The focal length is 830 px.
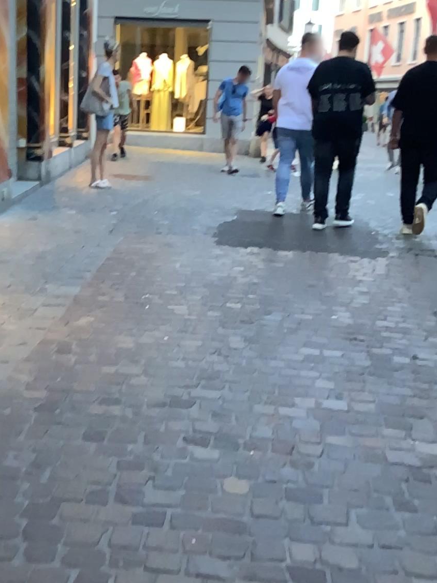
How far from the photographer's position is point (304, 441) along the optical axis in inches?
119

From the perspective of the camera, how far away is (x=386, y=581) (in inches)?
85.8

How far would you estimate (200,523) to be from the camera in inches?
94.6

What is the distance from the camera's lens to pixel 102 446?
2895 millimetres

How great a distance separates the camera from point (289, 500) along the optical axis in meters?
2.58

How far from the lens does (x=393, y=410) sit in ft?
11.1

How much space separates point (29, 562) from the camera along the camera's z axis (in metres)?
2.15

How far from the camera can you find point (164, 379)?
3.58 meters

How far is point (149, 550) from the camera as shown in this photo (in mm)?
2239

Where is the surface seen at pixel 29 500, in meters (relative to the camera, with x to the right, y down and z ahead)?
(-0.58, 0.64, 2.49)
